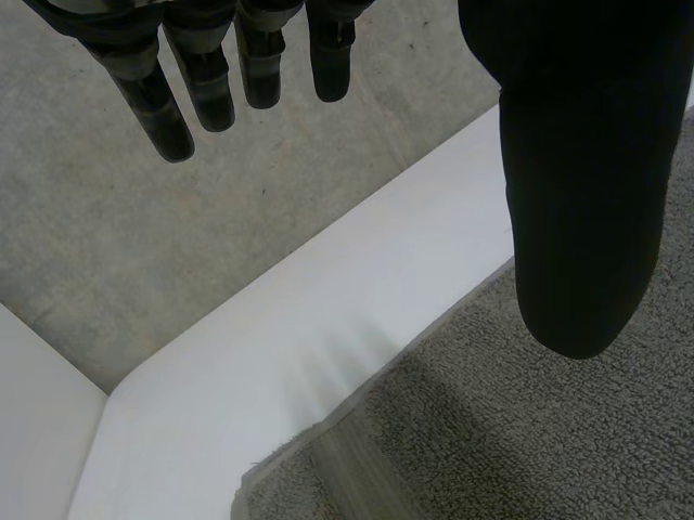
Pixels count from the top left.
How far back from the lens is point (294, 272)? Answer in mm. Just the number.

586

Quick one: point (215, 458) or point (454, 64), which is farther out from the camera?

point (454, 64)

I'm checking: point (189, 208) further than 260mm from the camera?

yes

